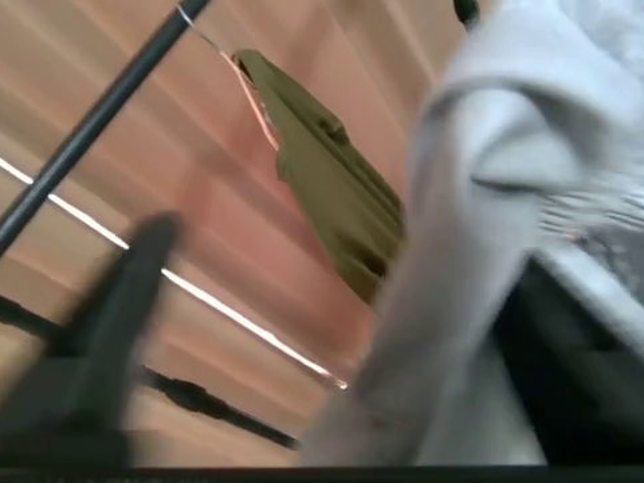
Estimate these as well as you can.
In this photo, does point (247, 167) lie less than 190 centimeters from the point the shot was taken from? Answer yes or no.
yes
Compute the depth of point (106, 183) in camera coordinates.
62.1 centimeters
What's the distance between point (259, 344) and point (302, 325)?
11.0 centimeters
